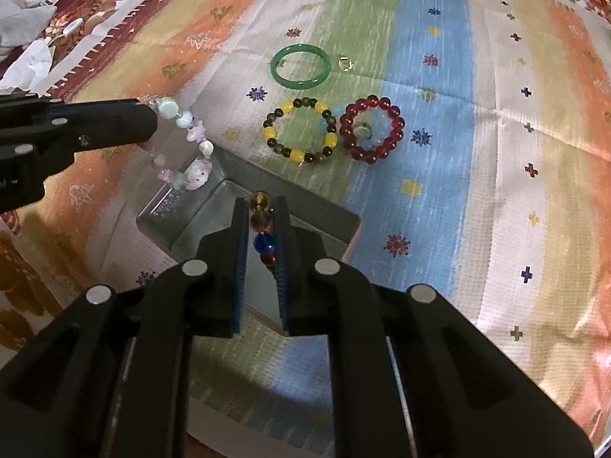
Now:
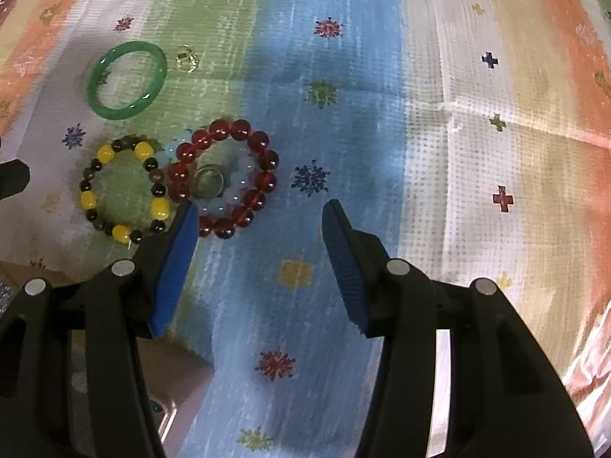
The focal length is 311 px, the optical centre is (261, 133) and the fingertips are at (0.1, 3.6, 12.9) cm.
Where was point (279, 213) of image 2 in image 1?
[402, 154]
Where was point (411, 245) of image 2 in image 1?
[477, 182]
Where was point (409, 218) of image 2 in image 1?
[475, 167]
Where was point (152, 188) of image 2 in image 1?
[326, 128]
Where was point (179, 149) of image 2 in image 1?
[347, 107]
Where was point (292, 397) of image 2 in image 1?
[406, 271]
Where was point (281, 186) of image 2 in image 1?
[404, 140]
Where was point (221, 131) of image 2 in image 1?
[374, 101]
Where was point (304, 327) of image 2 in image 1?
[416, 221]
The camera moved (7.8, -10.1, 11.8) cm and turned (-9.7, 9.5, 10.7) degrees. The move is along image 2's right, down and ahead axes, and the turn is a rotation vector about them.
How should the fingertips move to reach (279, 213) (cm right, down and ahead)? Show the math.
Match in image 1: (402, 154)
Lens distortion: small
Corrected for the turn = (402, 154) rotated by (9.7, -9.5, -10.7) degrees = (341, 81)
Shift in y = 81 − 213 = -132 px
Pixels from centre = 81 − 133 = -52 px
Depth = (focal length × move down − pixels from centre × move ahead) / shift = (311 × (-10.1) − (-52) × 11.8) / (-132) = (-3141.1 − (-613.6)) / (-132) = -2527.5 / (-132) = 19.1 cm
Right of the camera ≈ 1.1 cm
Down from the camera ≈ 5.1 cm
From the fingertips = (right, down, depth) − fingertips = (1.1, 5.1, 19.1) − (0.1, 3.6, 12.9) = (1.0, 1.5, 6.2) cm
Would the fingertips close on that exact spot? no
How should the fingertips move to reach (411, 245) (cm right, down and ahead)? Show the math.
Match in image 1: (477, 182)
Lens distortion: too large to triangulate
Depth ≈ 16.3 cm
Right of the camera ≈ 9.0 cm
Down from the camera ≈ 6.7 cm
From the fingertips = (right, down, depth) − fingertips = (9.0, 6.7, 16.3) − (0.1, 3.6, 12.9) = (8.9, 3.1, 3.4) cm
Would the fingertips close on that exact spot? no
